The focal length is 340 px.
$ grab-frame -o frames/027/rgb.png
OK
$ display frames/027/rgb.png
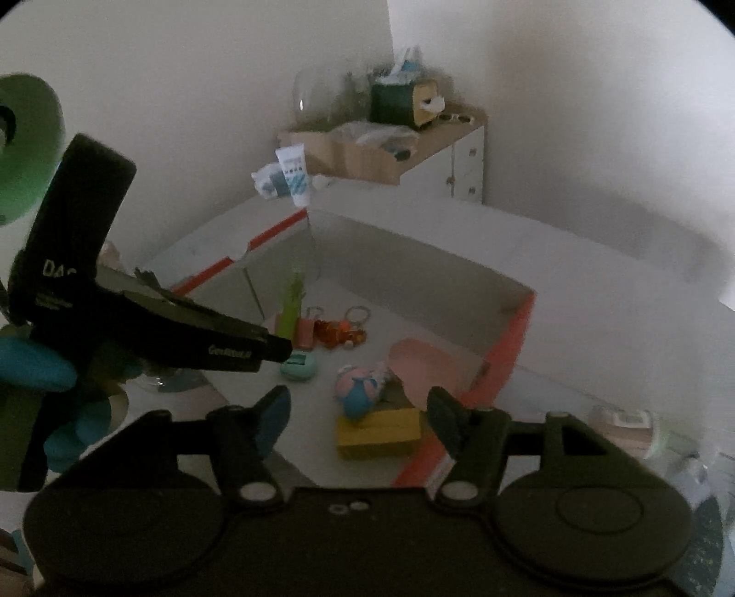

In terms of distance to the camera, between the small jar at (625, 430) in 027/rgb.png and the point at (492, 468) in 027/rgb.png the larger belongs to the small jar at (625, 430) in 027/rgb.png.
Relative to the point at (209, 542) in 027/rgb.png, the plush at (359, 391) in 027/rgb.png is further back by 23 centimetres.
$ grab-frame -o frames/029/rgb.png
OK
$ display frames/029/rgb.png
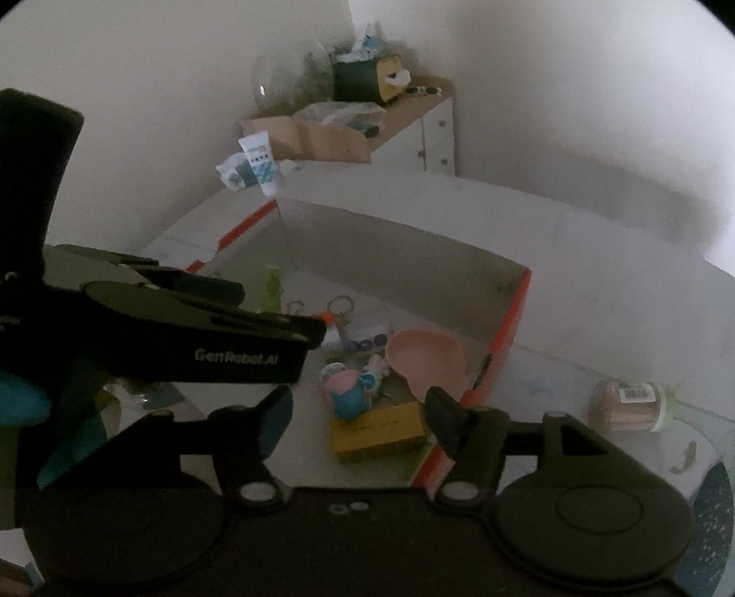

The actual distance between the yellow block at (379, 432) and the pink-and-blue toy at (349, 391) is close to 4 centimetres.
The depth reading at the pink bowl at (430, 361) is 28 centimetres.
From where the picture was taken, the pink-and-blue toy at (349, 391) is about 25 centimetres away.
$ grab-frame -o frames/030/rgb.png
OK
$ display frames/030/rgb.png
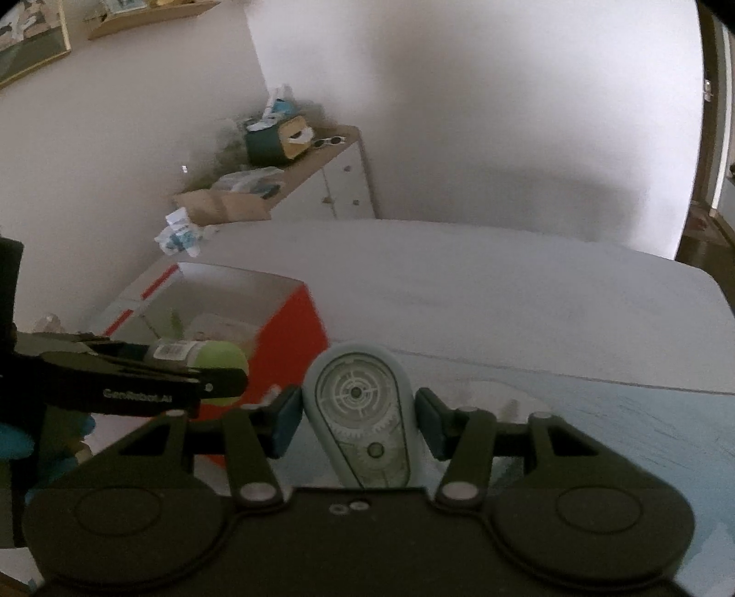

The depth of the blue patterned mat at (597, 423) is 28 centimetres.
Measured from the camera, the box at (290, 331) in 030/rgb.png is 36 centimetres away.
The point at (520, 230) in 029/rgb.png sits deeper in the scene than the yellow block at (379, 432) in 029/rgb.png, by 18 centimetres.
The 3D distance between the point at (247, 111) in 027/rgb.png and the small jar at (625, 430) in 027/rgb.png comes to 89 centimetres.
